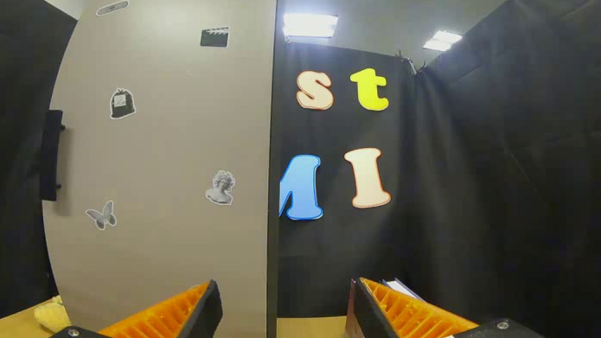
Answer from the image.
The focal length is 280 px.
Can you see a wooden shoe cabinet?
no
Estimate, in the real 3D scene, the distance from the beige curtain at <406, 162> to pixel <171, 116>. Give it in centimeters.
I can't answer that: there isn't a beige curtain in the photo.
